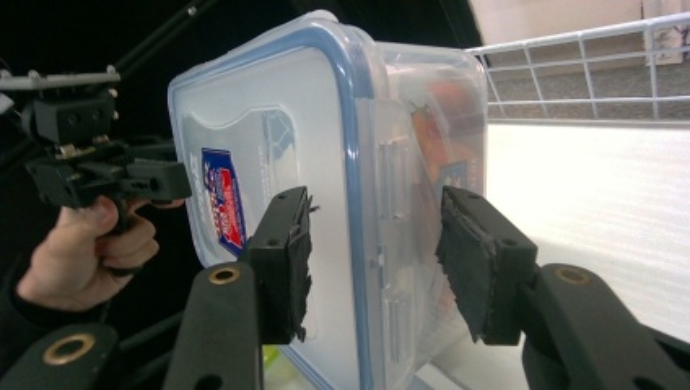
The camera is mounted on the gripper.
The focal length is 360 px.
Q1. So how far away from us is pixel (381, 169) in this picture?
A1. About 9.8 cm.

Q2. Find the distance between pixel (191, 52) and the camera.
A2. About 109.0 cm.

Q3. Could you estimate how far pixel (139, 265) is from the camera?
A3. About 31.8 cm.

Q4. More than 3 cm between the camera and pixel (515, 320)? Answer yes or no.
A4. Yes.

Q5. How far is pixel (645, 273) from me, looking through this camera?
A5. About 29.4 cm.

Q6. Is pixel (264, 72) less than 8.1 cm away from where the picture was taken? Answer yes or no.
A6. No.

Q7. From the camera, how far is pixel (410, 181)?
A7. About 11.0 cm.

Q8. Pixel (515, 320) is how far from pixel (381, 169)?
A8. About 4.8 cm.

